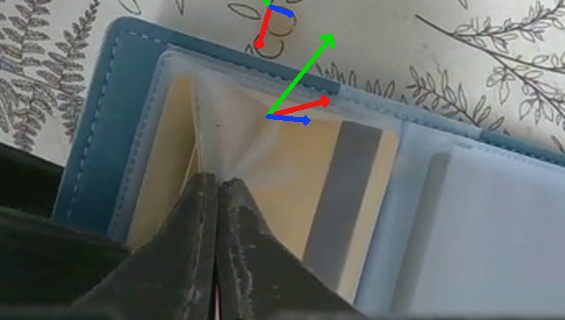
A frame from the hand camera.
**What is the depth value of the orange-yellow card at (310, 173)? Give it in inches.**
6.4 inches

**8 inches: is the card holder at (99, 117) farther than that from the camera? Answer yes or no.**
no

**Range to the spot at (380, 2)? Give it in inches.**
8.4 inches

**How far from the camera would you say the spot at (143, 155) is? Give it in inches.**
6.1 inches

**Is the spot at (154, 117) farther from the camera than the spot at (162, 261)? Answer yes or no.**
yes

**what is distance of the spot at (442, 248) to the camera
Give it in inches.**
7.2 inches

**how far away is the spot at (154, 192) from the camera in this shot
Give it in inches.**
6.1 inches

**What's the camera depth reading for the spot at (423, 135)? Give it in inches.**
7.0 inches

